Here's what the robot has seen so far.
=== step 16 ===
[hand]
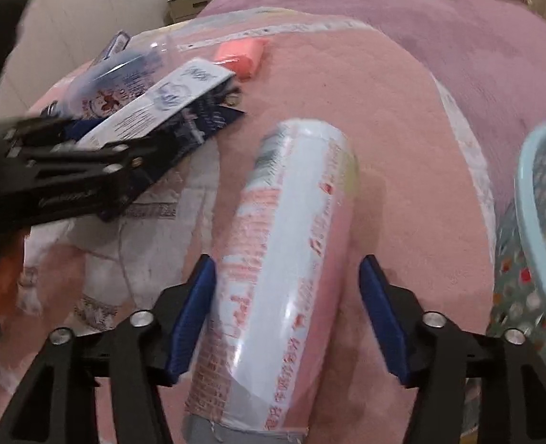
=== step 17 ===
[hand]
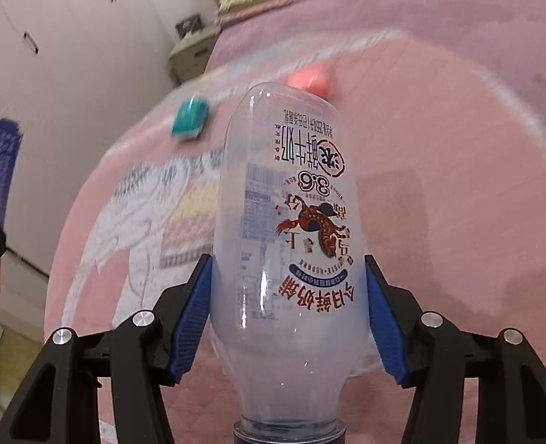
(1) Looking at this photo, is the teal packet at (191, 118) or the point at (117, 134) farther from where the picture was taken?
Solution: point at (117, 134)
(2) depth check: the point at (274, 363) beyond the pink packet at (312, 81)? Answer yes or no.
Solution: no
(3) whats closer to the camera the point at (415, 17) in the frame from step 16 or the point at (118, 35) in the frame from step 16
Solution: point at (118, 35) in the frame from step 16
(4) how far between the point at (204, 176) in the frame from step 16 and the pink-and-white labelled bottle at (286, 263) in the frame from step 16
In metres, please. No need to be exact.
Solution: 0.11
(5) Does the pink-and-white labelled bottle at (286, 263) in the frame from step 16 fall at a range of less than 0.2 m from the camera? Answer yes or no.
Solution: yes
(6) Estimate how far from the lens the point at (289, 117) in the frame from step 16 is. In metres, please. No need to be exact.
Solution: 0.20
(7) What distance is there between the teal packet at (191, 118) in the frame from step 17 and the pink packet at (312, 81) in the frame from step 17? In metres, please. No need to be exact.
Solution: 0.14
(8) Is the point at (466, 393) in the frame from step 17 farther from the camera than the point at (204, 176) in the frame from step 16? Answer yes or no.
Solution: no
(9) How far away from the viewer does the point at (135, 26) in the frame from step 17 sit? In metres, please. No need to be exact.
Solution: 1.54
